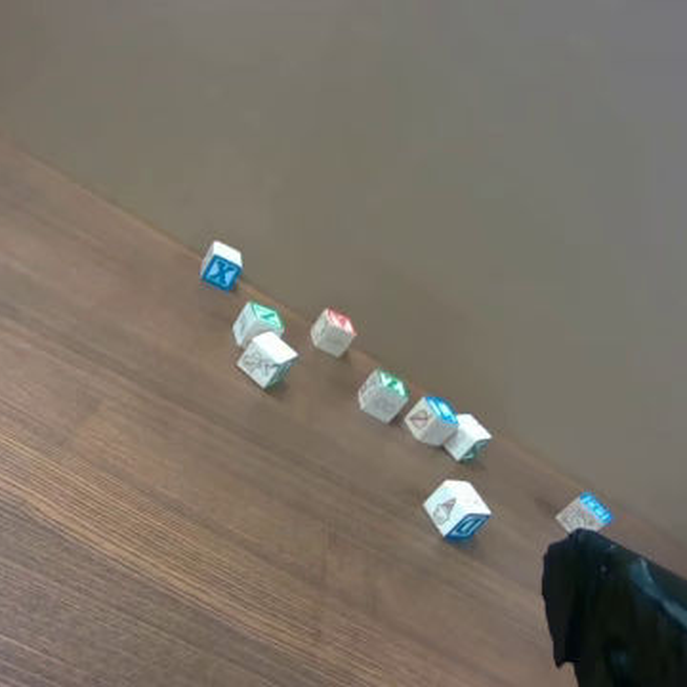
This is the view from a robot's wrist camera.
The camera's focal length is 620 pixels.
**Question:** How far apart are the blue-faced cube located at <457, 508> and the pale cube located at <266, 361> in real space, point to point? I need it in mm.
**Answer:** 176 mm

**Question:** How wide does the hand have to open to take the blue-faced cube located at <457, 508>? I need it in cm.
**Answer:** 4.2 cm

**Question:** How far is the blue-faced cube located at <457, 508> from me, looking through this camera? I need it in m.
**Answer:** 0.446 m

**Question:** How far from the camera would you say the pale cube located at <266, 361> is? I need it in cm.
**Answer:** 47.6 cm

